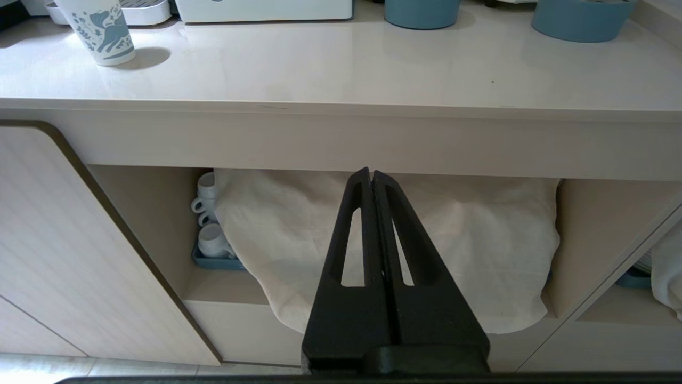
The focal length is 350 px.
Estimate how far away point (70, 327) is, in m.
0.875
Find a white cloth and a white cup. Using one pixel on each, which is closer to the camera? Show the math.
White cloth: at (486, 215), depth ≈ 65.6 cm
White cup: at (214, 246), depth ≈ 77.3 cm
Comparison: 65.6 < 77.3
Closer: white cloth
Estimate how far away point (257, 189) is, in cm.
72.6
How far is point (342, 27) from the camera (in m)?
0.546
